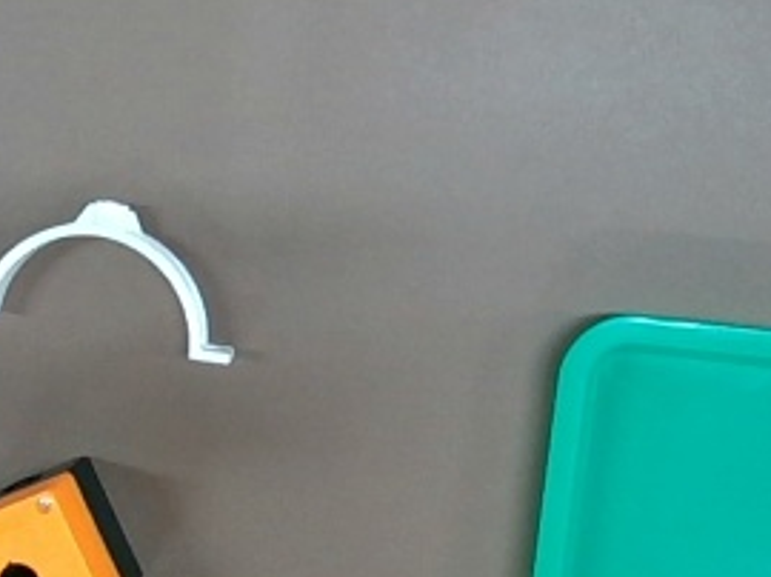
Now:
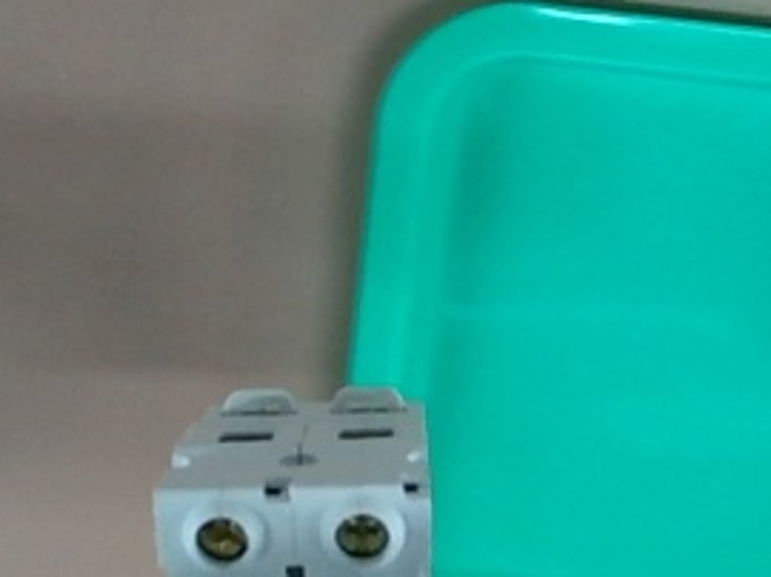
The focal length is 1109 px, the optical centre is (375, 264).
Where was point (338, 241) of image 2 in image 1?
[524, 457]
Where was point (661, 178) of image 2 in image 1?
[707, 419]
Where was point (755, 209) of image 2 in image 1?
[762, 438]
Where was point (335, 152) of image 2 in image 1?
[525, 404]
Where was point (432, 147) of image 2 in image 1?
[585, 393]
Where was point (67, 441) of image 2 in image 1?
out of view
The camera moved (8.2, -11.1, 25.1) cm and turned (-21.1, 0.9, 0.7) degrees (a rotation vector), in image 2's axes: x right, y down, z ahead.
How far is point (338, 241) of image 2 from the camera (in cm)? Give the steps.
Same point in image 1: (524, 457)
Lens distortion: small
Without the rotation = (524, 457) rotated by (21.1, -0.9, -0.7) degrees = (507, 42)
Shift in y = 42 − 241 = -199 px
Pixels from centre = 42 − 264 = -222 px
Depth = (focal length × move down − pixels from centre × move ahead) / shift = (1109 × (-11.1) − (-222) × 25.1) / (-199) = (-12309.9 − (-5572.2)) / (-199) = -6737.7 / (-199) = 33.9 cm
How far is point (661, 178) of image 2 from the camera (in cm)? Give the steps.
Same point in image 1: (707, 419)
Lens distortion: small
Without the rotation = (707, 419) rotated by (21.1, -0.9, -0.7) degrees = (693, 1)
Shift in y = 1 − 178 = -177 px
Pixels from centre = 1 − 264 = -263 px
Depth = (focal length × move down − pixels from centre × move ahead) / shift = (1109 × (-11.1) − (-263) × 25.1) / (-177) = (-12309.9 − (-6601.3)) / (-177) = -5708.6 / (-177) = 32.3 cm
